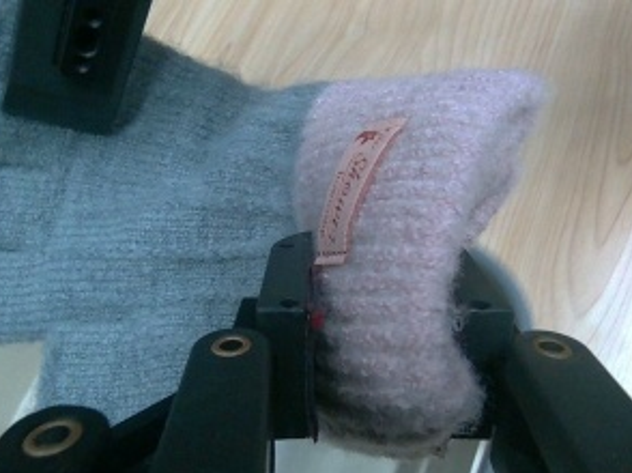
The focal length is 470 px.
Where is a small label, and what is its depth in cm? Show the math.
Position in the image: (360, 188)
Edge pixels: (319, 265), (382, 121)
Size in the image = sqrt((382 - 319)**2 + (265 - 121)**2) = 157 px
Actual size ~ 3.3 cm
Depth = focal length * actual size / size in the image = 470 * 3.3 / 157 = 9.9 cm
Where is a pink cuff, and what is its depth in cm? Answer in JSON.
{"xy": [424, 216], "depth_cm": 8.2}
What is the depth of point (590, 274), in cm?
23.0
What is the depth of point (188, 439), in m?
0.053
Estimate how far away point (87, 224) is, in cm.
12.1
